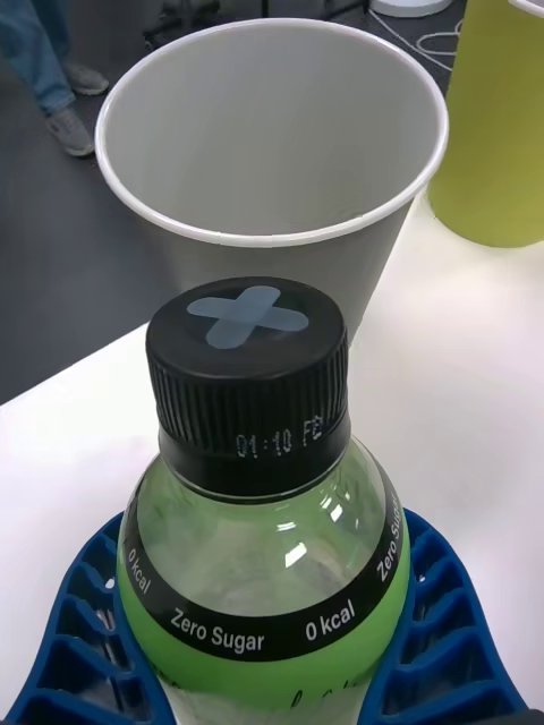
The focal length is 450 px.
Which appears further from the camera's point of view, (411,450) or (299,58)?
(411,450)

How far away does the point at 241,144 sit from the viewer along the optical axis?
14.86 inches

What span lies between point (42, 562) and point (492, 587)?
1.189ft

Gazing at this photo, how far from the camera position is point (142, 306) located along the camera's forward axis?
4.431 feet

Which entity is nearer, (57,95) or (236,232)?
(236,232)

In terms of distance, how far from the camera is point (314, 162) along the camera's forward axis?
15.41 inches

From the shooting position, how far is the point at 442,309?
0.463 meters

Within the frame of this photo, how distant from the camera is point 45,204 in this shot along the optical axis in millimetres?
1577

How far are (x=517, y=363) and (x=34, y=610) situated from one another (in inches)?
18.78

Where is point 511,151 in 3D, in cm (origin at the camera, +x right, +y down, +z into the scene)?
(21.6, -19.1, 39.4)

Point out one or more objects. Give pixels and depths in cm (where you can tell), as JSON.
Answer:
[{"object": "plastic bottle", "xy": [256, 487]}, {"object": "gray bin", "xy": [273, 147], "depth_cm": 38.4}, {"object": "green bin", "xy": [499, 124], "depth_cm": 38.2}]

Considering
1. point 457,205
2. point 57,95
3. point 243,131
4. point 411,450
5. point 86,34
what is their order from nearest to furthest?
point 243,131 → point 411,450 → point 457,205 → point 57,95 → point 86,34

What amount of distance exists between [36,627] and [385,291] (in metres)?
0.437

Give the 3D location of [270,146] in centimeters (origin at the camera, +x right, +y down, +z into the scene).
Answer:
(0.0, -18.9, 38.3)

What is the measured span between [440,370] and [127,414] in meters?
0.303

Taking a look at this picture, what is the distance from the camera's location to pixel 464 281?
478 millimetres

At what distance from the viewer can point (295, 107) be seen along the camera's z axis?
35.5 cm

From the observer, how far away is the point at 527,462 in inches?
15.23
